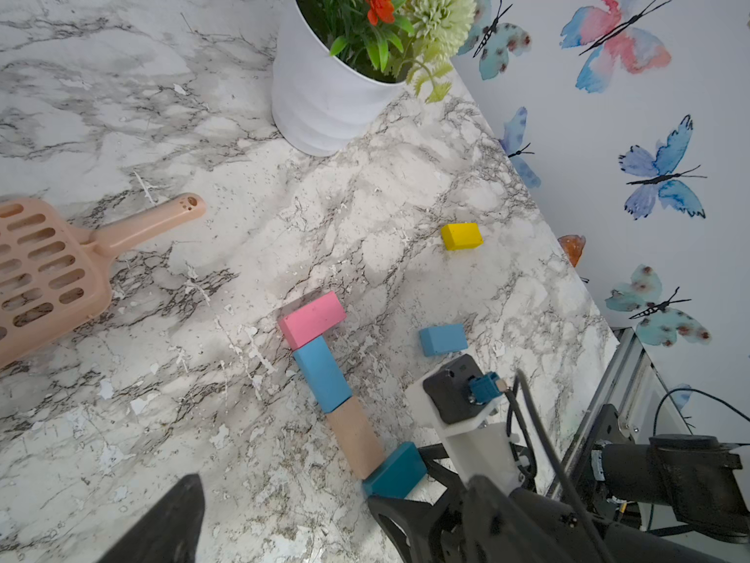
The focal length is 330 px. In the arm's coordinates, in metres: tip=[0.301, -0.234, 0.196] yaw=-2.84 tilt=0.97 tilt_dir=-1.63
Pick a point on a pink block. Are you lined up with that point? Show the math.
Pink block: at (312, 318)
Going straight down, the gripper lands at: (219, 466)
Error right in the image ≈ 0.065 m
Error up in the image ≈ 0.115 m
Image right, in the arm's axes = (cos(yaw), sin(yaw)) = (cos(-2.84), sin(-2.84)) = (-0.955, -0.297)
Image up, in the arm's axes = (-sin(yaw), cos(yaw)) = (0.297, -0.955)
Move = error right × image right + error up × image up = 0.065 × (-0.955, -0.297) + 0.115 × (0.297, -0.955) = (-0.028, -0.129) m
New position = tip + move = (0.301, -0.234) + (-0.028, -0.129) = (0.273, -0.363) m
Length of the move = √((-0.028)² + (-0.129)²) = 0.132 m
Lined up (within 0.02 m)? 0.132 ≥ 0.02, so no
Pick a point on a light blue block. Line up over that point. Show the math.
Light blue block: at (320, 374)
Going straight down, the gripper lands at: (219, 466)
Error right in the image ≈ 0.075 m
Error up in the image ≈ 0.068 m
Image right, in the arm's axes = (cos(yaw), sin(yaw)) = (cos(-2.84), sin(-2.84)) = (-0.955, -0.297)
Image up, in the arm's axes = (-sin(yaw), cos(yaw)) = (0.297, -0.955)
Move = error right × image right + error up × image up = 0.075 × (-0.955, -0.297) + 0.068 × (0.297, -0.955) = (-0.051, -0.087) m
New position = tip + move = (0.301, -0.234) + (-0.051, -0.087) = (0.250, -0.321) m
Length of the move = √((-0.051)² + (-0.087)²) = 0.101 m
Lined up before moving (within 0.02 m)? 0.101 ≥ 0.02, so no
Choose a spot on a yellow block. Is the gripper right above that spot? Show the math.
Yellow block: at (461, 236)
Going straight down, the gripper lands at: (219, 466)
Error right in the image ≈ 0.276 m
Error up in the image ≈ 0.259 m
Image right, in the arm's axes = (cos(yaw), sin(yaw)) = (cos(-2.84), sin(-2.84)) = (-0.955, -0.297)
Image up, in the arm's axes = (-sin(yaw), cos(yaw)) = (0.297, -0.955)
Move = error right × image right + error up × image up = 0.276 × (-0.955, -0.297) + 0.259 × (0.297, -0.955) = (-0.187, -0.329) m
New position = tip + move = (0.301, -0.234) + (-0.187, -0.329) = (0.114, -0.563) m
Length of the move = √((-0.187)² + (-0.329)²) = 0.378 m
Lined up (within 0.02 m)? 0.378 ≥ 0.02, so no
